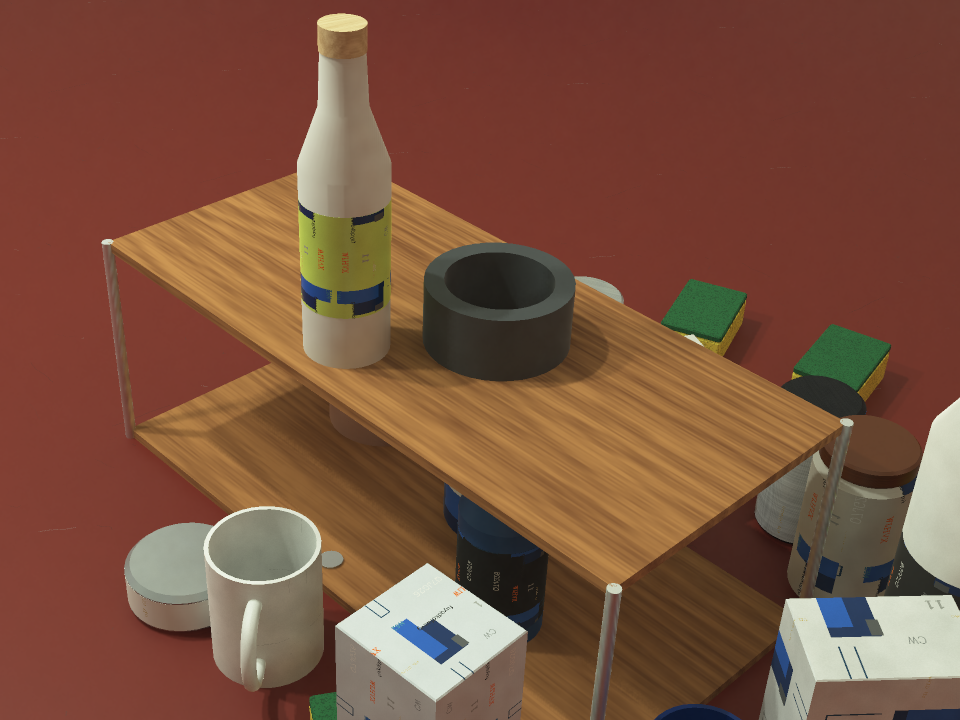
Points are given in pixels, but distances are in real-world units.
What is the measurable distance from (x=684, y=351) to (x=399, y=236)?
25.4cm

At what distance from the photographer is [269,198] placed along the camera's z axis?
114.0 cm

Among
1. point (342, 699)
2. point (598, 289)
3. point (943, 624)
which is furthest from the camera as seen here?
point (598, 289)

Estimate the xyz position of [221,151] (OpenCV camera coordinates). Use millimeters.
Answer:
(-299, -241, 1624)

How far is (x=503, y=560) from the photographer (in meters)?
0.933

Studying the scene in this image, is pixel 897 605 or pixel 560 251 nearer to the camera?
pixel 897 605

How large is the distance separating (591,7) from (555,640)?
1.301m

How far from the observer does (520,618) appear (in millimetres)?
968

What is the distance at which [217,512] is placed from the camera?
1099 millimetres

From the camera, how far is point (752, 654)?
98.6cm

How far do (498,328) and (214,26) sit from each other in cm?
118.2

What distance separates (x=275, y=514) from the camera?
3.155 feet

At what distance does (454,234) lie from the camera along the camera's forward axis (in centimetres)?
110.4

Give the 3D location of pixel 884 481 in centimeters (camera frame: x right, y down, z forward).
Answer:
(27.6, 8.3, 95.7)

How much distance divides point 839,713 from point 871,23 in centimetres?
150.8

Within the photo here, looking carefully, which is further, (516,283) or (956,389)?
(956,389)

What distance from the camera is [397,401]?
36.06 inches
